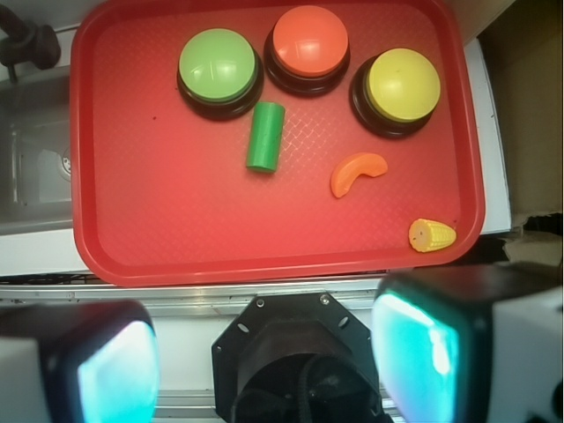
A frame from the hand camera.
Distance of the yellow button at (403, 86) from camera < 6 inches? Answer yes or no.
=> no
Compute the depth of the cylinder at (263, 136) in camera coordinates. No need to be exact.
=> approximately 11 inches
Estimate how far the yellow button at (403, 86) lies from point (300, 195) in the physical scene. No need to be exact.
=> approximately 6 inches
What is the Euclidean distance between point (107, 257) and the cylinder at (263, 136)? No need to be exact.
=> approximately 8 inches
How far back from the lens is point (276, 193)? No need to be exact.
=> approximately 12 inches
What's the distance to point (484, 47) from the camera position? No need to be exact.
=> approximately 12 inches
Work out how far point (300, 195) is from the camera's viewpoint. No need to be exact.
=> approximately 12 inches
